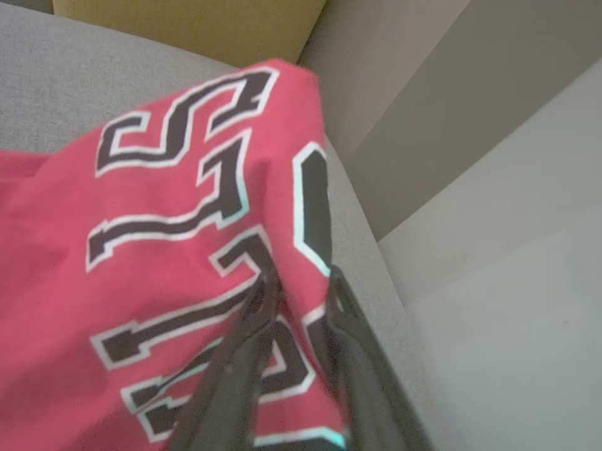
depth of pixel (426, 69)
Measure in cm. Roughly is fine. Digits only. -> 33
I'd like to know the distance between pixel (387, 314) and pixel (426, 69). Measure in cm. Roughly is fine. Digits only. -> 25
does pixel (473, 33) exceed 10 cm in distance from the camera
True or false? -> True.
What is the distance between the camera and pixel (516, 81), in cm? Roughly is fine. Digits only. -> 37
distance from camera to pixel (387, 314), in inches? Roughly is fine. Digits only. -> 9
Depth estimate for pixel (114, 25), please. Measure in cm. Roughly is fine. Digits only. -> 35
